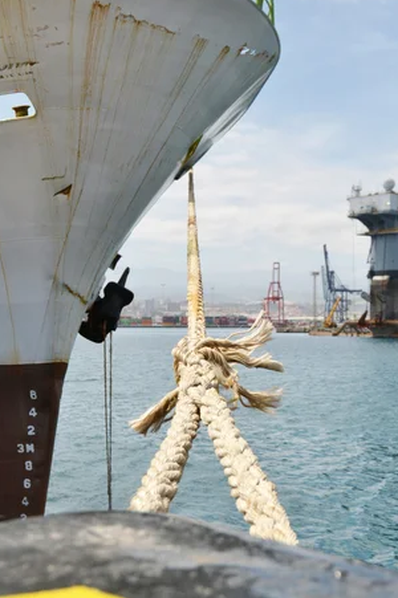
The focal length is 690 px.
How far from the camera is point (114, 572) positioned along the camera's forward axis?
59.1 inches

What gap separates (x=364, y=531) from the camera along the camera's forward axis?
1204 cm

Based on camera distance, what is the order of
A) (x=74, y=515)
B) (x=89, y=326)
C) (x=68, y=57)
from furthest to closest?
(x=89, y=326) → (x=68, y=57) → (x=74, y=515)

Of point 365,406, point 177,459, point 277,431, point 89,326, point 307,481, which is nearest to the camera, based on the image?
point 177,459

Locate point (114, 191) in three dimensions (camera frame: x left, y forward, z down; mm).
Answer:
(909, 7473, -1158)

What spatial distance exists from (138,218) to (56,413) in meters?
2.52

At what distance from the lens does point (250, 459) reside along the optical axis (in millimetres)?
5337

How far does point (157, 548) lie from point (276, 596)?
35 centimetres

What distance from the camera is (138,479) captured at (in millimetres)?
16095

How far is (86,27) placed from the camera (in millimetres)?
6591

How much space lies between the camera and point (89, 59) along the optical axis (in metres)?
6.71

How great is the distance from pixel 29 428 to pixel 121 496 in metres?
7.54

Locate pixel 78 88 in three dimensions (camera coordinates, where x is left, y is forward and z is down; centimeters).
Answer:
(118, 684, -207)

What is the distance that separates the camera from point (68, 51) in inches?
262

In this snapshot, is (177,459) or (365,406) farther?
(365,406)

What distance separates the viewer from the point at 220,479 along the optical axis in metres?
16.0

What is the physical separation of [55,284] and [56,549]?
19.2 feet

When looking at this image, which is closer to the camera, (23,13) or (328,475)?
(23,13)

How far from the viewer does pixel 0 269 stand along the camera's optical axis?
7073mm

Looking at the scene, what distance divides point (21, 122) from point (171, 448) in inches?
139

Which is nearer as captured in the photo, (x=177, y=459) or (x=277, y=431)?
(x=177, y=459)

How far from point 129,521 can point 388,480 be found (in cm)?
1565

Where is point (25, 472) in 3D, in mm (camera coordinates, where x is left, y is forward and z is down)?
(1815, 7182, 1823)
